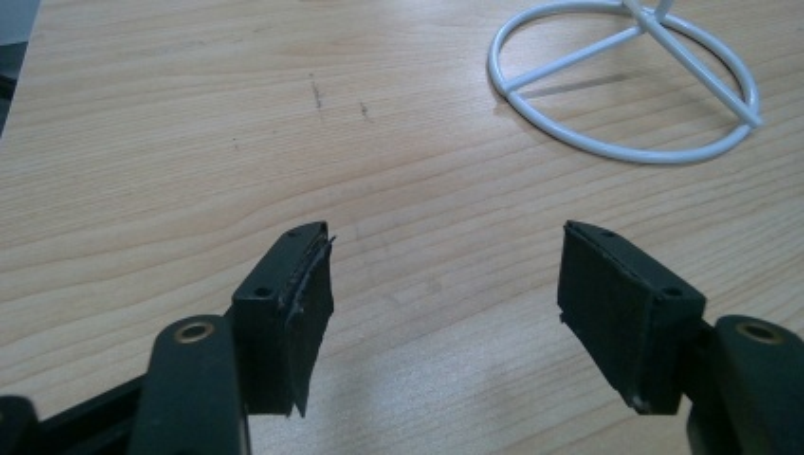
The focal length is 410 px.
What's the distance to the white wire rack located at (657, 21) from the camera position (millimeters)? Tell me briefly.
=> Close to 200mm.
